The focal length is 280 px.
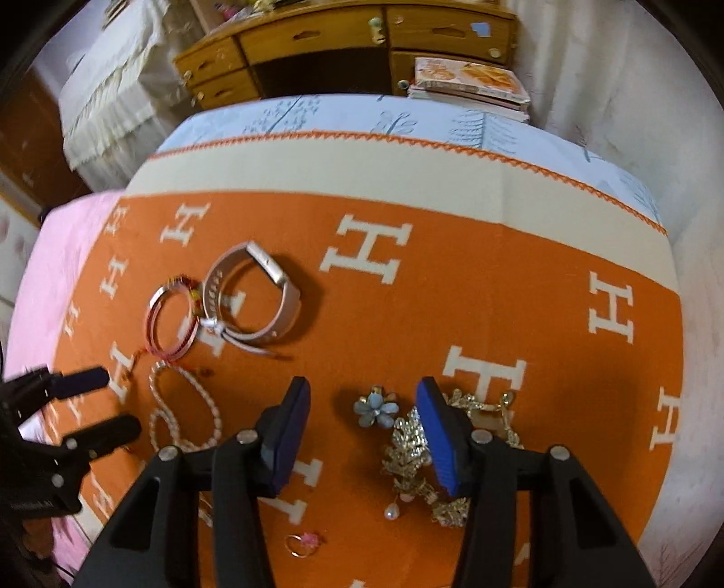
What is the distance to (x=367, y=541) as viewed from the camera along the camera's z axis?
0.110 metres

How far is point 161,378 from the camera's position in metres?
0.157

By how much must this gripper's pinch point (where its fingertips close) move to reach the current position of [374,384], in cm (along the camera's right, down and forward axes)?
(0.4, 0.1, 1.0)

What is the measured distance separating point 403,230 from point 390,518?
165 millimetres

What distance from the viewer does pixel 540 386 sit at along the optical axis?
0.125 meters

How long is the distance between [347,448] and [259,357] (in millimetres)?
72

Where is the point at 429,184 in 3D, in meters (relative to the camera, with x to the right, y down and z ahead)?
(0.046, -0.089, 0.177)

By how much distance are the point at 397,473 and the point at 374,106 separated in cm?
30.6

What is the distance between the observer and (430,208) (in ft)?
0.556

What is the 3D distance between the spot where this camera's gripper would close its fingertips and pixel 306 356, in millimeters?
40

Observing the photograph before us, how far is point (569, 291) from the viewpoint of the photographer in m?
0.138

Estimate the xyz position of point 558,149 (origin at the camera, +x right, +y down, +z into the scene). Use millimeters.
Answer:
(184, -153, 180)

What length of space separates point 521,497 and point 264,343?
0.172 metres

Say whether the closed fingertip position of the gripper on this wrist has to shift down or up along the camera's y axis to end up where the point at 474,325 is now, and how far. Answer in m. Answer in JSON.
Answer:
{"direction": "up", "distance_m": 0.029}

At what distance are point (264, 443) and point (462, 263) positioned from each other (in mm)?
137

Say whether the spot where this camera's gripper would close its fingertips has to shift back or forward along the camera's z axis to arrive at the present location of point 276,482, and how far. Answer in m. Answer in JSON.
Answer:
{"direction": "back", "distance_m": 0.066}

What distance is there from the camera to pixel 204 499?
0.407 feet

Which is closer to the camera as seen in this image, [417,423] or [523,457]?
[523,457]

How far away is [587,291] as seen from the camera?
0.136 m

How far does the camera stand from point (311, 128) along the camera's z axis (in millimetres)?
220

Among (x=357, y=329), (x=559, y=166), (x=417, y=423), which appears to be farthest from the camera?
(x=559, y=166)

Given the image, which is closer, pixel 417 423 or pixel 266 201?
pixel 417 423

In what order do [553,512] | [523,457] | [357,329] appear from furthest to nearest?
1. [357,329]
2. [523,457]
3. [553,512]

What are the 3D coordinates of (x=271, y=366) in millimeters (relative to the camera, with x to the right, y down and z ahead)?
(-52, 31, 149)

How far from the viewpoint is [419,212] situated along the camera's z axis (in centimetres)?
17.0

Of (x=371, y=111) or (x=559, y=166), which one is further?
(x=371, y=111)

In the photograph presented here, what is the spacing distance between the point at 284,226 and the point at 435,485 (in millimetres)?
183
